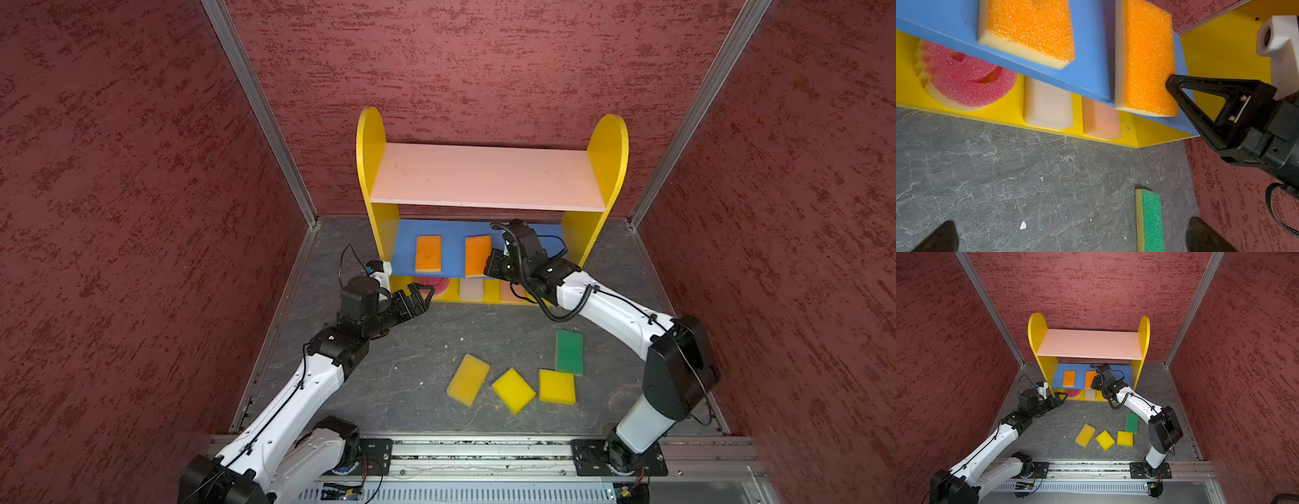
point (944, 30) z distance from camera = 4.7 inches
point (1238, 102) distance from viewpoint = 9.1 inches
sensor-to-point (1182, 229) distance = 24.8 inches
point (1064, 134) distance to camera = 14.6 inches
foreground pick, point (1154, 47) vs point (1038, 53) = point (1038, 53)
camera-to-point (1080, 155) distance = 15.7 inches
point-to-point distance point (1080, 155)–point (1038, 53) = 10.2 inches
